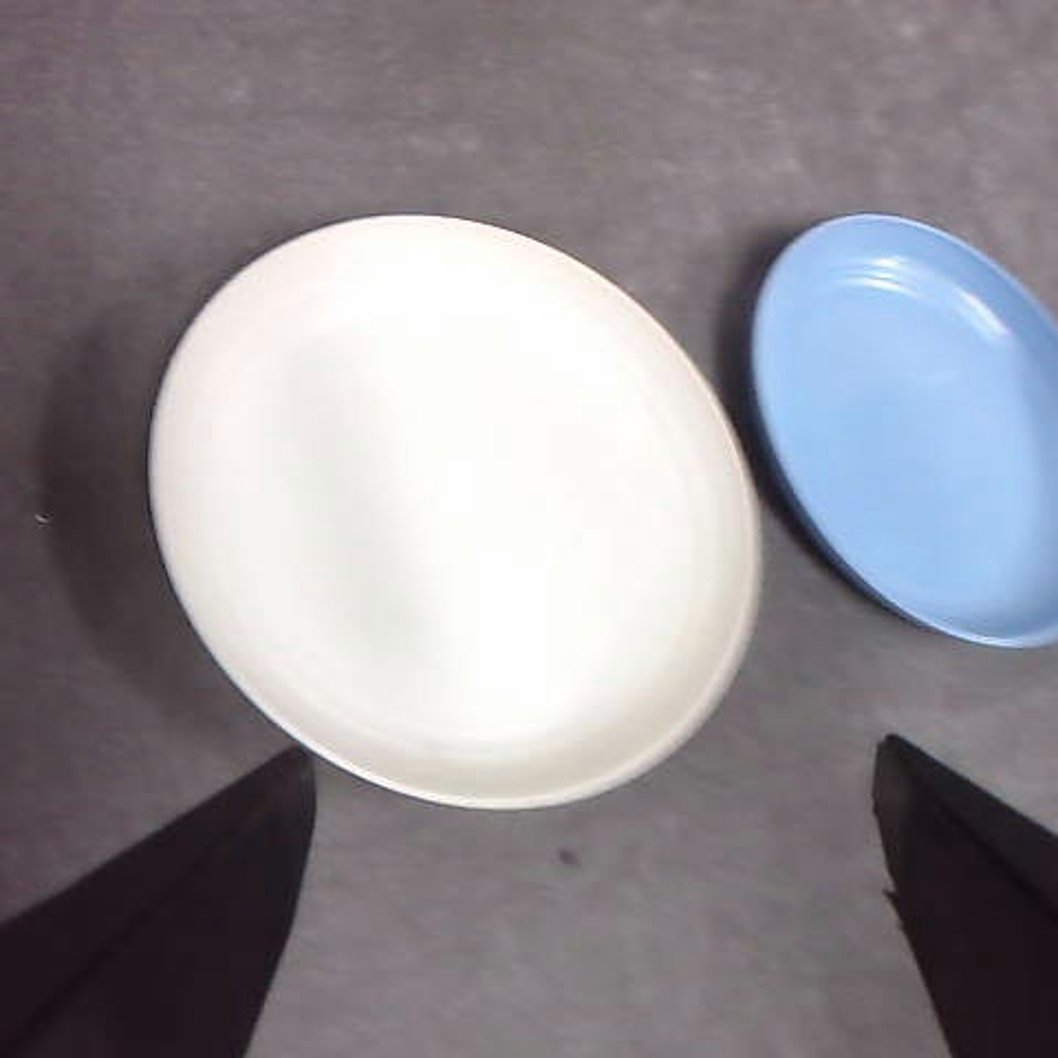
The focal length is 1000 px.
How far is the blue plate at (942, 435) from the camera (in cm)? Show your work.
Real size ≈ 20.5 cm
Edge pixels: (833, 221), (1044, 642)
Size in pixels = √((1044 - 833)² + (642 - 221)²) = 471 px
Depth = focal length × real size / size in pixels = 1000 × 20.5 / 471 = 43.5 cm
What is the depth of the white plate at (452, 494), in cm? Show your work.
Real size ≈ 20.4 cm
Edge pixels: (228, 285), (682, 739)
Size in pixels = √((682 - 228)² + (739 - 285)²) = 642 px
Depth = focal length × real size / size in pixels = 1000 × 20.4 / 642 = 31.8 cm
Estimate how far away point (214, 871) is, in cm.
9.6
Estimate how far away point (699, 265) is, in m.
0.437
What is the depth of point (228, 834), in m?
0.098
